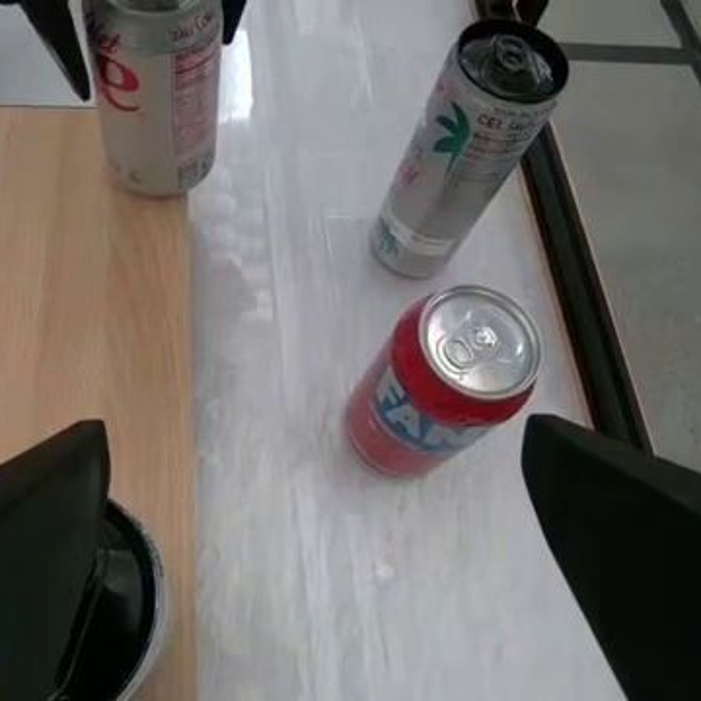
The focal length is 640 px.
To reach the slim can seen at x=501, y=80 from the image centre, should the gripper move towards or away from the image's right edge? Towards.
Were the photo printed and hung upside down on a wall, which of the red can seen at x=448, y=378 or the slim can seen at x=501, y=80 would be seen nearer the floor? The slim can.
